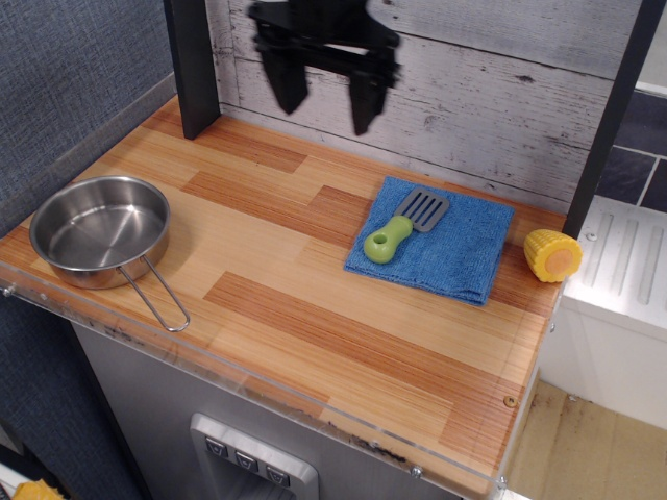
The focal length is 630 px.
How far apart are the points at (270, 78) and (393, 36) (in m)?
0.091
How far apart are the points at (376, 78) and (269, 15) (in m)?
0.077
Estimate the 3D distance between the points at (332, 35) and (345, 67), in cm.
2.2
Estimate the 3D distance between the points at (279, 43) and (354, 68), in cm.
5.6
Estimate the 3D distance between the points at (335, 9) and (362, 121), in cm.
6.8
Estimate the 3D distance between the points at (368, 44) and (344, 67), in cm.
2.9
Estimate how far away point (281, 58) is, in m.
0.391
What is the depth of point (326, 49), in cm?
38.2
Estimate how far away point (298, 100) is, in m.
0.428
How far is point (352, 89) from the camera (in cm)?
37.1
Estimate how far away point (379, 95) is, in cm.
39.8
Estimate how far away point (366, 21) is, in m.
0.364
